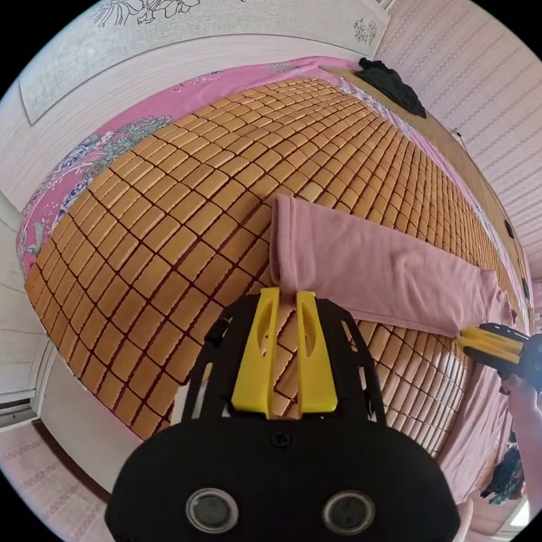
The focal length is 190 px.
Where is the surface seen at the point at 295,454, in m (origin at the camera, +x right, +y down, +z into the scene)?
(0.005, 0.050, 0.037)

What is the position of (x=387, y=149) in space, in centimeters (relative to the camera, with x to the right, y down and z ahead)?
(28.1, -31.5, 37.3)

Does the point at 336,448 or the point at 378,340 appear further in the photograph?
the point at 378,340

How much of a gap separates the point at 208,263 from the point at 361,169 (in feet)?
1.009

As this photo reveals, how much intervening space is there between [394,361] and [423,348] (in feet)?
0.218

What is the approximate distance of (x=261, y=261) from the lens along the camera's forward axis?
19.5cm

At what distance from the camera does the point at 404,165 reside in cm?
36.2

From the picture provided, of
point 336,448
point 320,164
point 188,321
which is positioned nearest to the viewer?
point 336,448

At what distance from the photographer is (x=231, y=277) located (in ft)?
0.604

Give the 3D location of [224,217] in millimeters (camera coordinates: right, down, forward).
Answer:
(-51, -58, 203)

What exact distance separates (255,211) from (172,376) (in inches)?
7.40

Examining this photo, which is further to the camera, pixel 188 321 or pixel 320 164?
pixel 320 164

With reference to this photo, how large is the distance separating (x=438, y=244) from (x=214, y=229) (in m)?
0.400

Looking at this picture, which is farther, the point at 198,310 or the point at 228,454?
the point at 198,310

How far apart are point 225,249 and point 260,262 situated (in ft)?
0.123

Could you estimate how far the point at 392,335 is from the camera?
0.678 ft

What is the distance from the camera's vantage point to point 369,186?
0.284m

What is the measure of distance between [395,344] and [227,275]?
0.736 ft

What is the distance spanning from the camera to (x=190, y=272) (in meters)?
0.176

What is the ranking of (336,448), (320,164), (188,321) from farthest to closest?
1. (320,164)
2. (188,321)
3. (336,448)

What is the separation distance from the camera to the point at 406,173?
1.130ft

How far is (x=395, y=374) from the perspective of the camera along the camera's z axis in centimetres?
19.1

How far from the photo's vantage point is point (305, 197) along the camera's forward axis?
0.784 ft
